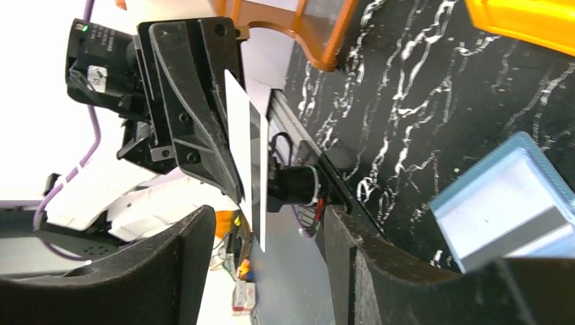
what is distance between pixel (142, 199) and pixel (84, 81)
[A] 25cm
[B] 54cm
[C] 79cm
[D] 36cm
[A]
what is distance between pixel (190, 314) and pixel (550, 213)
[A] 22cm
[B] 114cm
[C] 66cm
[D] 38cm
[A]
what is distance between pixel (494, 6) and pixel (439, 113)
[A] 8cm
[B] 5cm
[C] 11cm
[C]
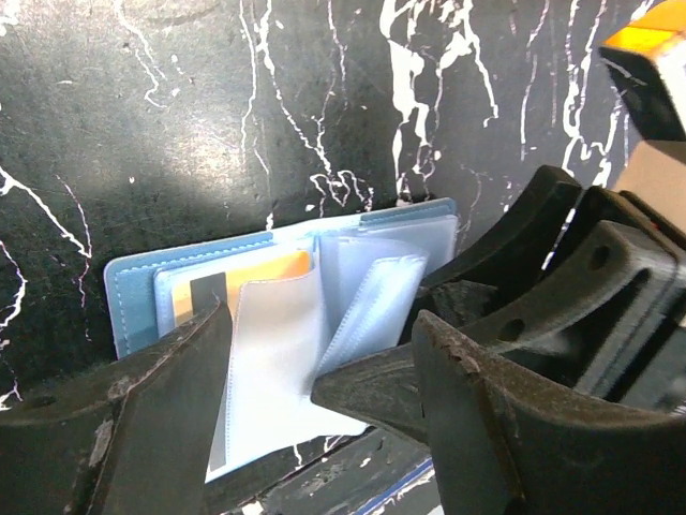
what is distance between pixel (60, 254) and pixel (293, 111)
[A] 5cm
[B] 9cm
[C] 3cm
[B]
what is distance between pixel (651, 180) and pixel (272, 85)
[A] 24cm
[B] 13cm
[B]
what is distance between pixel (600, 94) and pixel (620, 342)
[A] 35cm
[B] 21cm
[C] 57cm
[B]
